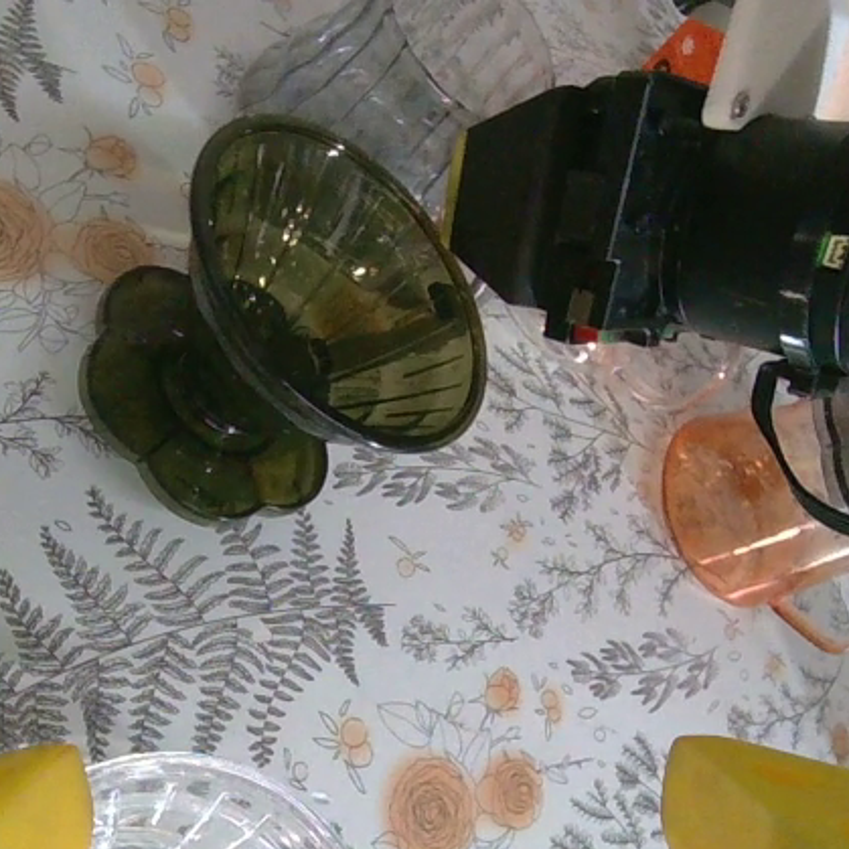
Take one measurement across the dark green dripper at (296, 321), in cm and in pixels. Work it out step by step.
Real size ≈ 11.6 cm
Endpoints: (140, 465), (419, 209)
Apparent size = √((419 - 140)² + (465 - 209)²) = 379 px
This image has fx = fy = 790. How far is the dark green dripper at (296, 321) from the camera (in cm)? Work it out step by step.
Depth = focal length × real size / apparent size = 790 × 11.6 / 379 = 24.2 cm
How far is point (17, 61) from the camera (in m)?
0.277
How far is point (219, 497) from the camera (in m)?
0.257
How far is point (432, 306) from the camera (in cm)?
24.4
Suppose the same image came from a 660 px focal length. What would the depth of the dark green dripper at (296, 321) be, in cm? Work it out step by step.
Depth = focal length × real size / apparent size = 660 × 11.6 / 379 = 20.2 cm
